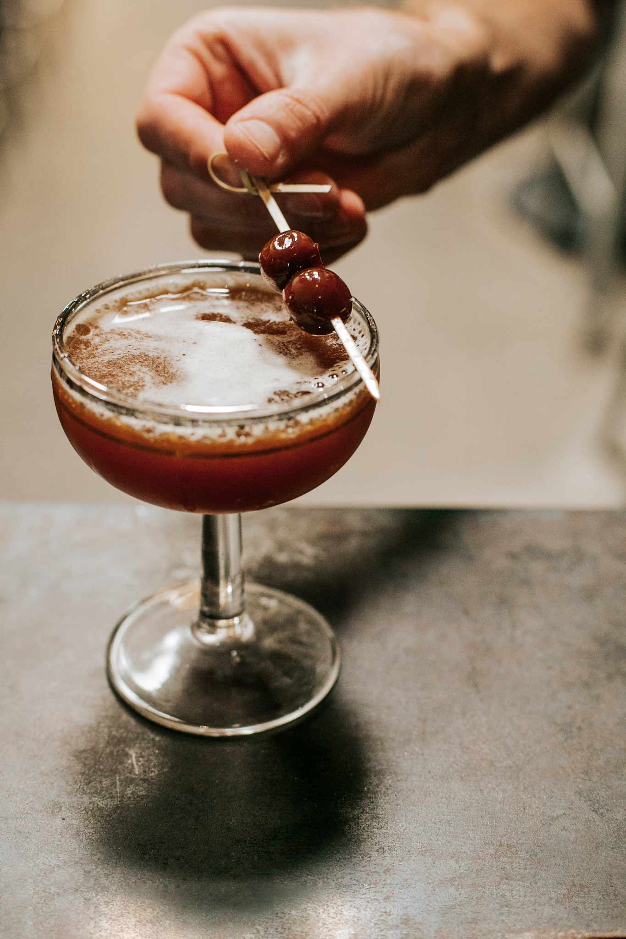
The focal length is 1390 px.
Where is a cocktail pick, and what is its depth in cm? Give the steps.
Position in the image: (285, 226)
Edge pixels: (224, 153), (379, 399)
Size in pixels = √((379 - 224)² + (399 - 153)²) = 291 px
Physical size ≈ 8.5 cm
Distance from the camera = focal length × physical size / size in pixels = 1390 × 8.5 / 291 = 40.6 cm
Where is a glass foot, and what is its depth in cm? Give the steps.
Position in the image: (224, 662)
Edge pixels: (107, 660), (338, 664)
Size in pixels = √((338 - 107)² + (664 - 660)²) = 231 px
Physical size ≈ 7.2 cm
Distance from the camera = focal length × physical size / size in pixels = 1390 × 7.2 / 231 = 43.3 cm
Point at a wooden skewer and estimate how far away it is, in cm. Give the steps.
Position in the image: (336, 320)
Edge pixels: (248, 173), (379, 399)
Size in pixels = √((379 - 248)² + (399 - 173)²) = 261 px
Physical size ≈ 6.9 cm
Distance from the camera = focal length × physical size / size in pixels = 1390 × 6.9 / 261 = 36.7 cm
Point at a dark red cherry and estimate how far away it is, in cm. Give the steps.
Position in the image: (317, 300)
Edge pixels: (286, 285), (349, 315)
Size in pixels = √((349 - 286)² + (315 - 285)²) = 70 px
Physical size ≈ 1.9 cm
Distance from the camera = focal length × physical size / size in pixels = 1390 × 1.9 / 70 = 37.7 cm
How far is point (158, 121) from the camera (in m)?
0.499
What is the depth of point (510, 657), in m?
0.433
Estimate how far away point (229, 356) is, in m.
0.391
